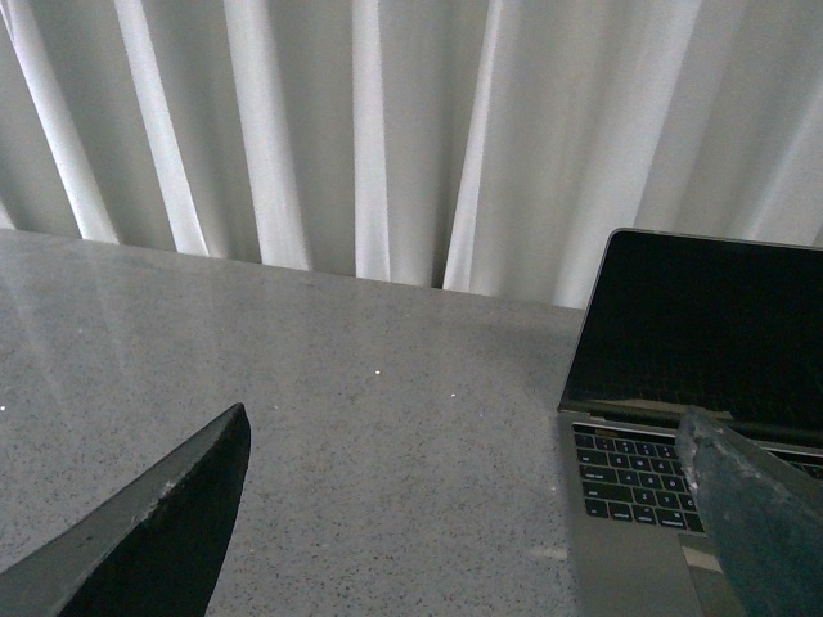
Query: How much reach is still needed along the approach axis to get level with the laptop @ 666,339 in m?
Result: I'd say 0.291 m.
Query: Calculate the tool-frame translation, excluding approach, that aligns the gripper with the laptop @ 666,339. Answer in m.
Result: Move the gripper 0.210 m to the right and 0.166 m down.
